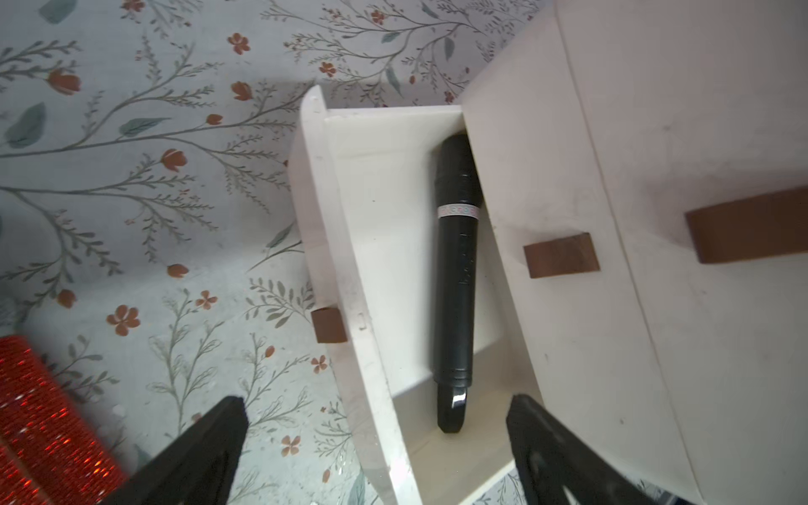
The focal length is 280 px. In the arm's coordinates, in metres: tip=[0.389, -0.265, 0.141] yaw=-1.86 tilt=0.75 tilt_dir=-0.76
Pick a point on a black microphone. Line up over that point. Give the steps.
Black microphone: at (458, 195)
Going straight down, the gripper lands at: (317, 352)
Offset right in the picture ~ 0.104 m
Offset up in the picture ~ 0.117 m
Picture right, in the arm's axes = (cos(yaw), sin(yaw)) = (cos(-1.86), sin(-1.86)) = (-0.285, -0.958)
Picture up, in the arm's axes = (-sin(yaw), cos(yaw)) = (0.958, -0.285)
Move = offset right * picture right + offset up * picture up = 0.104 * (-0.285, -0.958) + 0.117 * (0.958, -0.285) = (0.082, -0.133) m
New position = tip + move = (0.389, -0.265) + (0.082, -0.133) = (0.471, -0.398) m
Distance to move = sqrt(0.082**2 + (-0.133)**2) = 0.156 m
Lined up already (within 0.02 m)? 0.156 >= 0.02, so no
